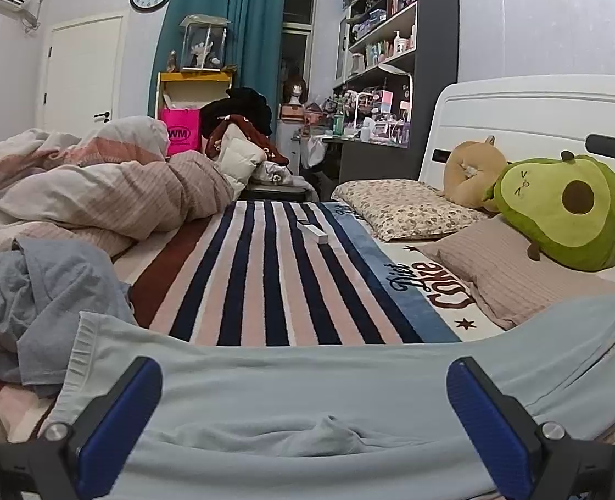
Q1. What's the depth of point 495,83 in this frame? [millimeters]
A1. 1035 mm

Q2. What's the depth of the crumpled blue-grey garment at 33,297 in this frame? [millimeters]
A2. 309 mm

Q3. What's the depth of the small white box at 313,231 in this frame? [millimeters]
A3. 936 mm

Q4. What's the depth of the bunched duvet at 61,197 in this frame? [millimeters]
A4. 517 mm

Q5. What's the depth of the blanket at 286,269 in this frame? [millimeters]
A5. 706 mm

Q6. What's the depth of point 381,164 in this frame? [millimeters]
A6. 1528 mm

